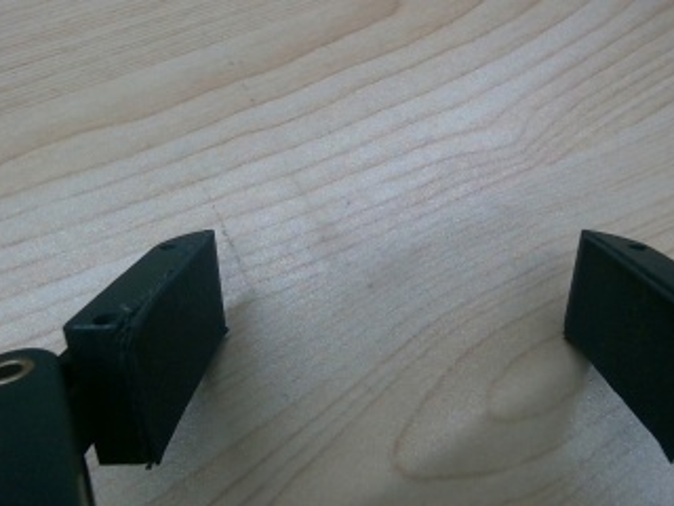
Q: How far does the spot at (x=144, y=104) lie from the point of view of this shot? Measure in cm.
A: about 13.4 centimeters
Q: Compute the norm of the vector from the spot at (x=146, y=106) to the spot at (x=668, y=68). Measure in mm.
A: about 157 millimeters
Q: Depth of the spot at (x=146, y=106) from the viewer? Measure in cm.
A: about 13.4 centimeters
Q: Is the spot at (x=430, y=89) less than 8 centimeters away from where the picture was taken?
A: no
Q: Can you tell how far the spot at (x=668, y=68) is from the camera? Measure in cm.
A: about 13.3 centimeters
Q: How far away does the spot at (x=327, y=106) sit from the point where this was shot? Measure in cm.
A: about 13.1 centimeters
